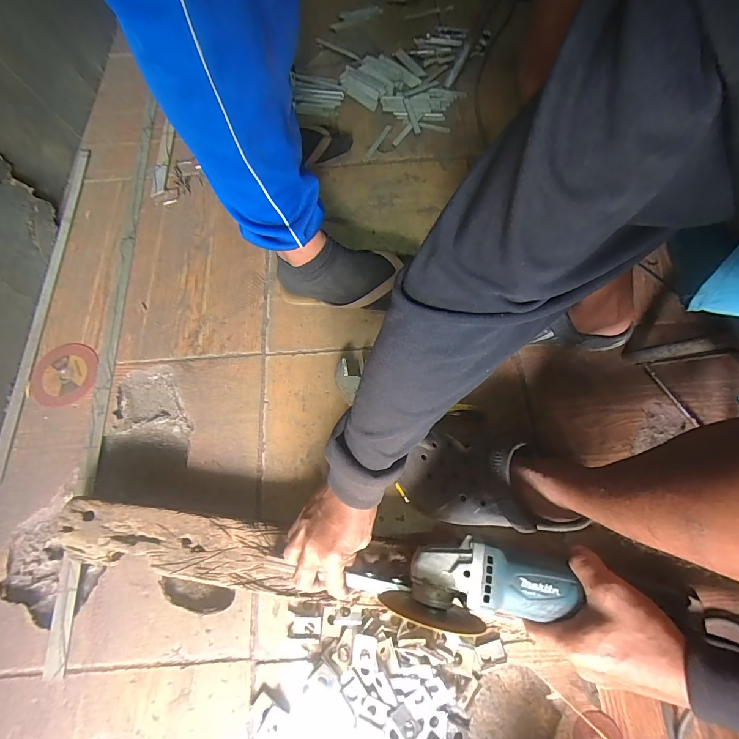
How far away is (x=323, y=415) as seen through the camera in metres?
0.535

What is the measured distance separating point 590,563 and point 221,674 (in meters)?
0.434

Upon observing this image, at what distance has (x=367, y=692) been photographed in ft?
1.343

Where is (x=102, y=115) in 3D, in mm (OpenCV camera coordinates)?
(-603, -574, 800)

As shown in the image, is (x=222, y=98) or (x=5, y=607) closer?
(x=222, y=98)

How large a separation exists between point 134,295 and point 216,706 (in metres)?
0.608

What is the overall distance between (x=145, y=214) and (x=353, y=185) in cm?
40.6

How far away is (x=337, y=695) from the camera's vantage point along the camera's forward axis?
409mm

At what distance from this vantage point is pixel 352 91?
0.795 metres

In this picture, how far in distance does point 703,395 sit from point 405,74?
2.838 ft

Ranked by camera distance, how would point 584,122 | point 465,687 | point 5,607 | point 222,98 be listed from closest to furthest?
point 584,122 → point 222,98 → point 465,687 → point 5,607

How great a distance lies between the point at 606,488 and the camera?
0.272m

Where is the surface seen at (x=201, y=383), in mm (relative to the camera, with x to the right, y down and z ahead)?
(-265, 22, 559)

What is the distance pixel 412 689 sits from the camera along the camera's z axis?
0.403 metres

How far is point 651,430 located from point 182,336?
0.748 m

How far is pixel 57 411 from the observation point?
0.548 meters

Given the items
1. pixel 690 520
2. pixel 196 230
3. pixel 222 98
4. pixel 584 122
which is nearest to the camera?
pixel 584 122

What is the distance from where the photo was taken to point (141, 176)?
2.358 feet

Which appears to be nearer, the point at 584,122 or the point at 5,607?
the point at 584,122

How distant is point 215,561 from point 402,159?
76.7cm

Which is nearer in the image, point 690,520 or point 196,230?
point 690,520

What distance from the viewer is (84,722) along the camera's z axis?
413 millimetres

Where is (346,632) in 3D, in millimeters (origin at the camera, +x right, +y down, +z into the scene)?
(-28, 318, 428)
